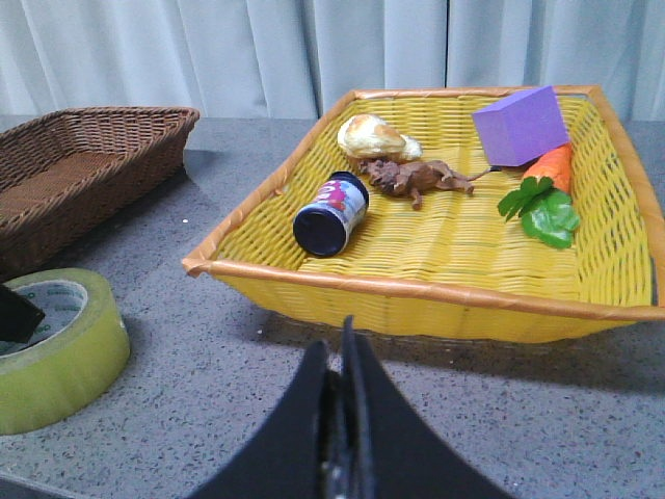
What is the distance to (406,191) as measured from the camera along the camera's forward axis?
51.4 centimetres

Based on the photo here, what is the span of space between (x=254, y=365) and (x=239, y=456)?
0.283m

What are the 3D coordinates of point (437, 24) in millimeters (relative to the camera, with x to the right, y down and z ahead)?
(144, -282, 683)

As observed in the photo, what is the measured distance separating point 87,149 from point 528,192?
587 mm

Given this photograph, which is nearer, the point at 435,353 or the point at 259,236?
the point at 435,353

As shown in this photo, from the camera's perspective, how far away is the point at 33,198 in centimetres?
59.2

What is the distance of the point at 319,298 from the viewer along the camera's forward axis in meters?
0.322

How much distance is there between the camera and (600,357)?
324 millimetres

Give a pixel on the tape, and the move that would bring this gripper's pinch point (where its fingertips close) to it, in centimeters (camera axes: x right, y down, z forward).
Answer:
(62, 358), offset (-16.3, 4.0, 19.3)

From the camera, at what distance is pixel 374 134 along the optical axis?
0.509 m

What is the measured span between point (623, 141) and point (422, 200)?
0.585ft

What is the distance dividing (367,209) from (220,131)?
0.377 meters

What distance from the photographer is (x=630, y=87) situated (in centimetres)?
66.6

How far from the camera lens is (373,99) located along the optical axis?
61.8cm

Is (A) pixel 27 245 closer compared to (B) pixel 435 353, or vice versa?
(B) pixel 435 353

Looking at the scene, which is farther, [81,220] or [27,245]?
[81,220]

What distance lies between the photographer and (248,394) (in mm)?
324

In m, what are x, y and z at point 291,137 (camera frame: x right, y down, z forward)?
(-0.054, -0.143, 0.736)
